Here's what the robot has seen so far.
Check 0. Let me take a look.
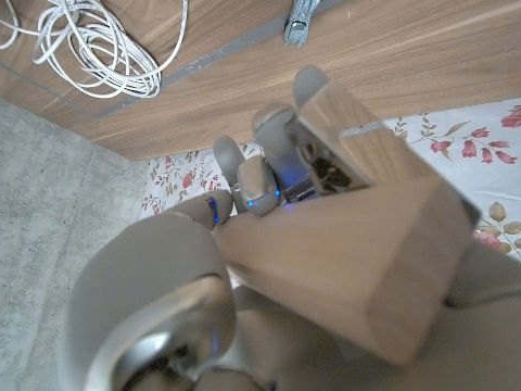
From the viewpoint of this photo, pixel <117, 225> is 944mm away.
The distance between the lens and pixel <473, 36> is 327mm.
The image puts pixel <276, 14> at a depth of 331mm.
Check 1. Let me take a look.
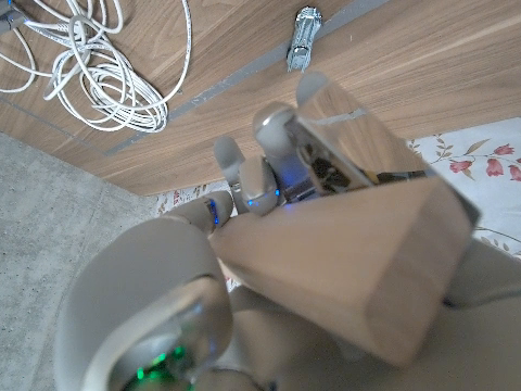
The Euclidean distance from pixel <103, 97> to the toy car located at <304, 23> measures 398mm.
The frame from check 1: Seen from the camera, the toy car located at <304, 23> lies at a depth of 295mm.
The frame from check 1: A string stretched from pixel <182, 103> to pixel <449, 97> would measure 436mm.
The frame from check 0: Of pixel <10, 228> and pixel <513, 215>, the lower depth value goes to pixel <513, 215>.
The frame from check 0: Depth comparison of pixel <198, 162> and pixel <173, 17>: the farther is pixel <198, 162>.
